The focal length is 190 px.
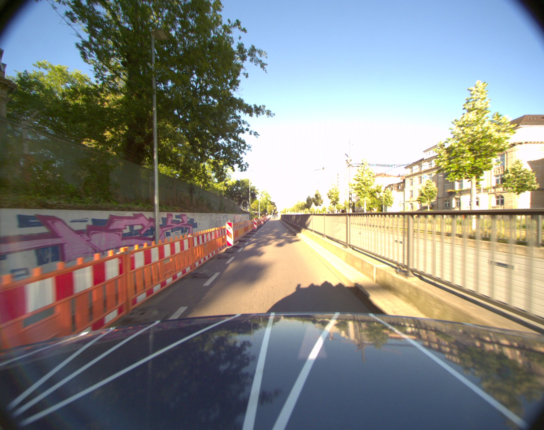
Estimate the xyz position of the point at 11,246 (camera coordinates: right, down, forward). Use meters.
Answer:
(-4.87, 0.55, 3.55)

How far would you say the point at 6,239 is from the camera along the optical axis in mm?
3495

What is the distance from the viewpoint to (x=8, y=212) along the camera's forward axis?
3.66m

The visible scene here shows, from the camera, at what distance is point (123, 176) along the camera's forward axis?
27.3 ft

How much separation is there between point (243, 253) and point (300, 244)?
132 inches

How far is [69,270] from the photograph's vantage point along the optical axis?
14.9ft

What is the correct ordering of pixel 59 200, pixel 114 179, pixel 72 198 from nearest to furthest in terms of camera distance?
1. pixel 59 200
2. pixel 72 198
3. pixel 114 179

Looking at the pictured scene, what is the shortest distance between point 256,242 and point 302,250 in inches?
153

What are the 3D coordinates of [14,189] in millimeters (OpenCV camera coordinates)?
(-6447, -688, 4762)

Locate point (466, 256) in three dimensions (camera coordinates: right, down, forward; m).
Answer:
(7.25, 1.46, 7.15)

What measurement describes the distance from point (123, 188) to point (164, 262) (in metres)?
6.56

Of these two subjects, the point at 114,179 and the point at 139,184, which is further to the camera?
the point at 139,184

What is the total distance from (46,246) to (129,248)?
7.84 feet

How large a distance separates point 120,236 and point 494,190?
2221 inches

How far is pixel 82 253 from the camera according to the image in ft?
16.0

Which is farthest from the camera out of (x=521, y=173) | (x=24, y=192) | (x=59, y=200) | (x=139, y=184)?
(x=521, y=173)

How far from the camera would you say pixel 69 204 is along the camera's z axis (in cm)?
541

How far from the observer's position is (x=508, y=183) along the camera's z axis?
1815 cm

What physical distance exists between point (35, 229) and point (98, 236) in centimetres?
142

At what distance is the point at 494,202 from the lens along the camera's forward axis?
120ft

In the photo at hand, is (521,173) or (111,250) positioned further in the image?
(521,173)

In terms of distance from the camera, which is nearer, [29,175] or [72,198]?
[29,175]

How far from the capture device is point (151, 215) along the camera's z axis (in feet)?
25.0
